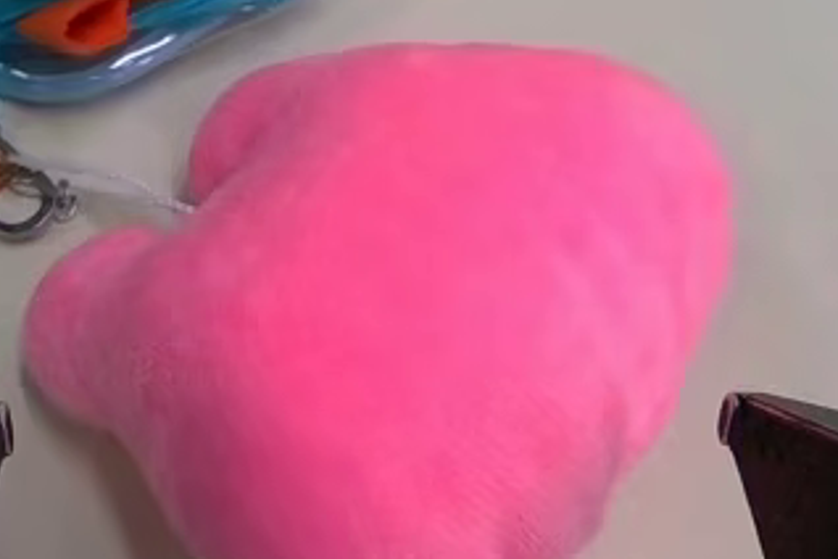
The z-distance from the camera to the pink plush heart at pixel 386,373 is 0.107 m.
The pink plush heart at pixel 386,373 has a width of 0.083 m.
